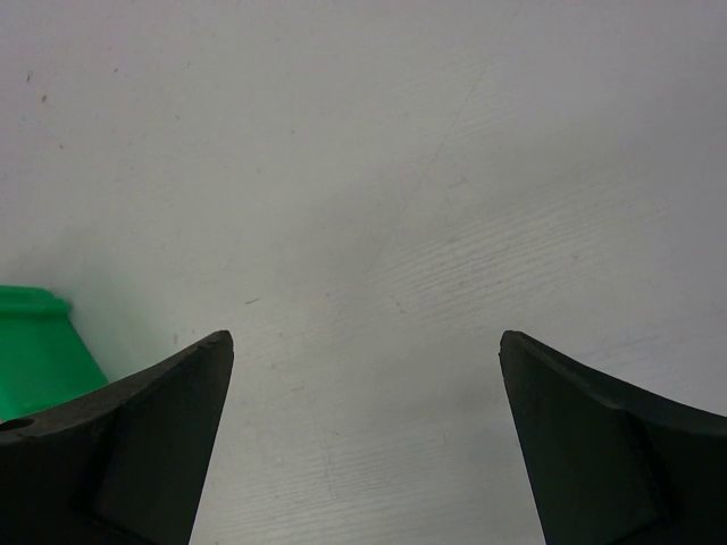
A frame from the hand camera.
**Question:** tool tip to the green bin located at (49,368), distance please
1. 4.4 inches
2. 9.5 inches
**Answer:** 2

